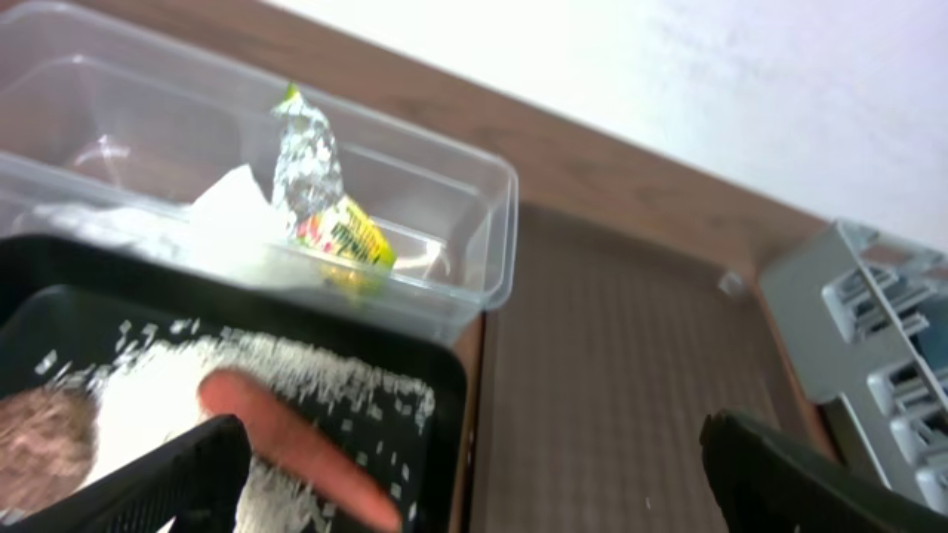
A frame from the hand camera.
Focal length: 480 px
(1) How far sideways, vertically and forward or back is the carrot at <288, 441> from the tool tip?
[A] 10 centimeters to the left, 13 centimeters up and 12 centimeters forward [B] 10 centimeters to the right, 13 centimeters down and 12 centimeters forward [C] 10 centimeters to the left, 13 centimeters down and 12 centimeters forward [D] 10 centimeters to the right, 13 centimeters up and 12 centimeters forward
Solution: [C]
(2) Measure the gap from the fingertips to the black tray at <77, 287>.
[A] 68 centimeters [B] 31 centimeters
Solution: [B]
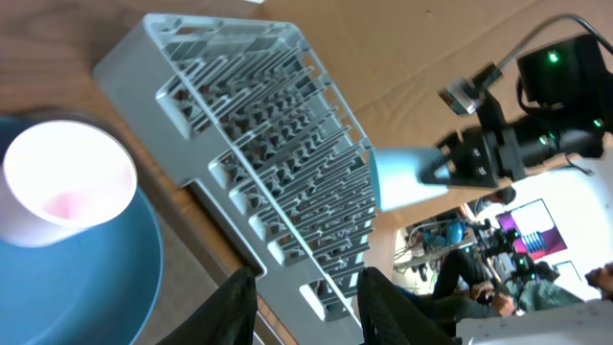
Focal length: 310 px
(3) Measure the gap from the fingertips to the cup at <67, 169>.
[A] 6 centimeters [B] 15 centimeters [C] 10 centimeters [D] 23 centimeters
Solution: [D]
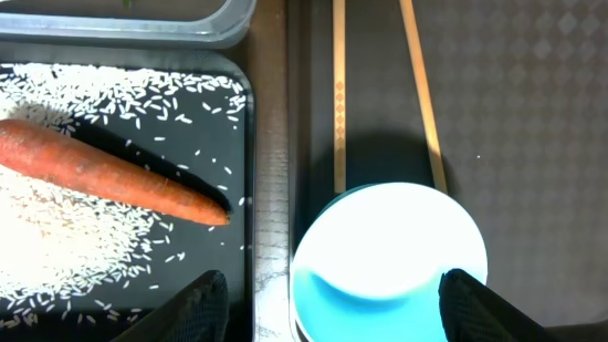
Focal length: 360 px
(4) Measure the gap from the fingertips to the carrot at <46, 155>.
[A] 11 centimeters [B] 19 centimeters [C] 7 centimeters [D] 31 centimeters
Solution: [B]
